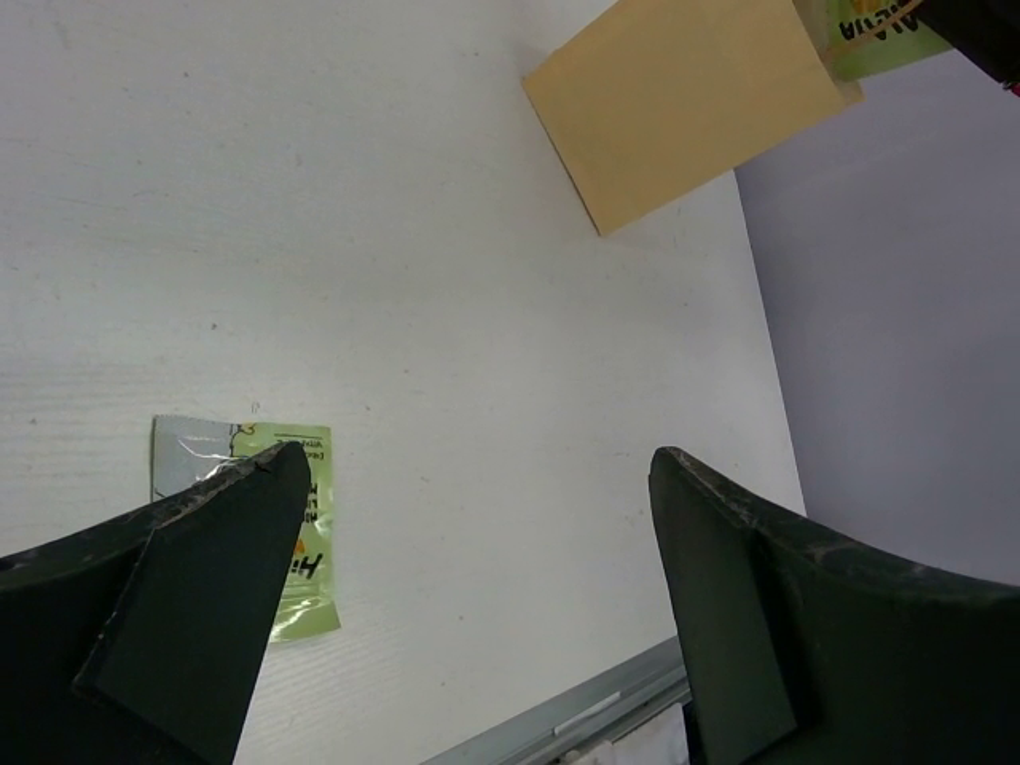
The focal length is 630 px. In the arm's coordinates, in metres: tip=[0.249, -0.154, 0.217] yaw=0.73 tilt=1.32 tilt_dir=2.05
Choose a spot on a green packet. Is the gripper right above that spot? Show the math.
Green packet: pixel (193, 447)
Spot straight below the gripper: (186, 527)
Offset right in the image ~ -0.005 m
Offset up in the image ~ 0.037 m
Image right, in the arm's axes = (cos(yaw), sin(yaw)) = (cos(0.73), sin(0.73)) = (0.745, 0.667)
Image up, in the arm's axes = (-sin(yaw), cos(yaw)) = (-0.667, 0.745)
Move = offset right * image right + offset up * image up = -0.005 * (0.745, 0.667) + 0.037 * (-0.667, 0.745) = (-0.028, 0.024) m
Goal = tip + move = (0.249, -0.154) + (-0.028, 0.024) = (0.221, -0.130) m
Distance to move = sqrt((-0.028)**2 + 0.024**2) = 0.037 m
Lined up (within 0.02 m)? 0.037 >= 0.02, so no
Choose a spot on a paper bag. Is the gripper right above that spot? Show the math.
Paper bag: pixel (666, 91)
Spot straight below the gripper: (186, 527)
Offset right in the image ~ 0.242 m
Offset up in the image ~ 0.329 m
Image right, in the arm's axes = (cos(yaw), sin(yaw)) = (cos(0.73), sin(0.73)) = (0.745, 0.667)
Image up, in the arm's axes = (-sin(yaw), cos(yaw)) = (-0.667, 0.745)
Move = offset right * image right + offset up * image up = 0.242 * (0.745, 0.667) + 0.329 * (-0.667, 0.745) = (-0.039, 0.407) m
Goal = tip + move = (0.249, -0.154) + (-0.039, 0.407) = (0.210, 0.253) m
Distance to move = sqrt((-0.039)**2 + 0.407**2) = 0.409 m
Lined up (within 0.02 m)? 0.409 >= 0.02, so no
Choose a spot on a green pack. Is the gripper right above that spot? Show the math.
Green pack: pixel (909, 40)
Spot straight below the gripper: (186, 527)
Offset right in the image ~ 0.293 m
Offset up in the image ~ 0.305 m
Image right, in the arm's axes = (cos(yaw), sin(yaw)) = (cos(0.73), sin(0.73)) = (0.745, 0.667)
Image up, in the arm's axes = (-sin(yaw), cos(yaw)) = (-0.667, 0.745)
Move = offset right * image right + offset up * image up = 0.293 * (0.745, 0.667) + 0.305 * (-0.667, 0.745) = (0.015, 0.423) m
Goal = tip + move = (0.249, -0.154) + (0.015, 0.423) = (0.264, 0.269) m
Distance to move = sqrt(0.015**2 + 0.423**2) = 0.423 m
Lined up (within 0.02 m)? 0.423 >= 0.02, so no
